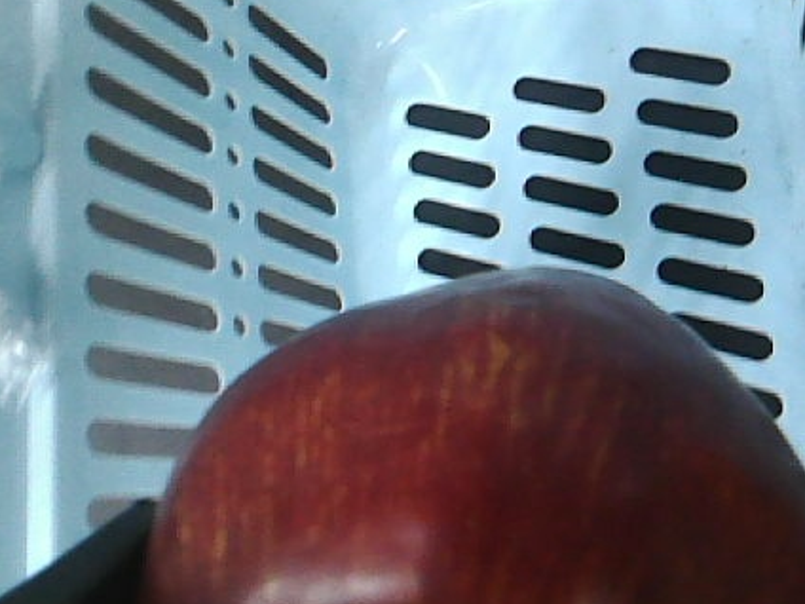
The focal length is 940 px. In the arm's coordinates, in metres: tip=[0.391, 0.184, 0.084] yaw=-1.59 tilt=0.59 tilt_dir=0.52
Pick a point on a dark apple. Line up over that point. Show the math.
Dark apple: pixel (486, 561)
Going straight down, the gripper lands at: (501, 579)
Gap right in the image ≈ 0.012 m
Gap up in the image ≈ 0.006 m
Image right, in the arm's axes = (cos(yaw), sin(yaw)) = (cos(-1.59), sin(-1.59)) = (-0.019, -1.000)
Image up, in the arm's axes = (-sin(yaw), cos(yaw)) = (1.000, -0.019)
Move = gap right * image right + gap up * image up = 0.012 * (-0.019, -1.000) + 0.006 * (1.000, -0.019) = (0.006, -0.012) m
Target = tip + move = (0.391, 0.184) + (0.006, -0.012) = (0.397, 0.172) m
Length of the move = sqrt(0.006^2 + (-0.012)^2) = 0.013 m
Lined up before the move (within 0.02 m)? 0.013 < 0.02, so yes
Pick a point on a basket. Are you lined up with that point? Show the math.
Basket: pixel (259, 124)
Going straight down, the gripper lands at: (501, 579)
Gap right in the image ≈ -0.109 m
Gap up in the image ≈ 0.110 m
Image right, in the arm's axes = (cos(yaw), sin(yaw)) = (cos(-1.59), sin(-1.59)) = (-0.019, -1.000)
Image up, in the arm's axes = (-sin(yaw), cos(yaw)) = (1.000, -0.019)
Move = gap right * image right + gap up * image up = -0.109 * (-0.019, -1.000) + 0.110 * (1.000, -0.019) = (0.112, 0.107) m
Target = tip + move = (0.391, 0.184) + (0.112, 0.107) = (0.503, 0.291) m
Length of the move = sqrt(0.112^2 + 0.107^2) = 0.155 m
Lined up (within 0.02 m)? 0.155 >= 0.02, so no
